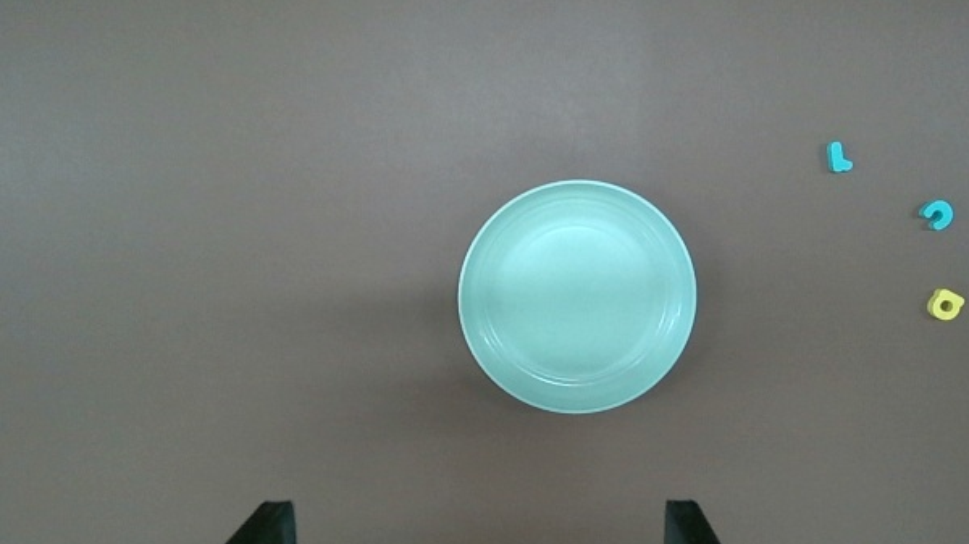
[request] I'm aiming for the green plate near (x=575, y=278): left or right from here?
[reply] right
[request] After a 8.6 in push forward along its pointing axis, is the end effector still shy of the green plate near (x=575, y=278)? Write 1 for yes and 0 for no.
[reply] 1
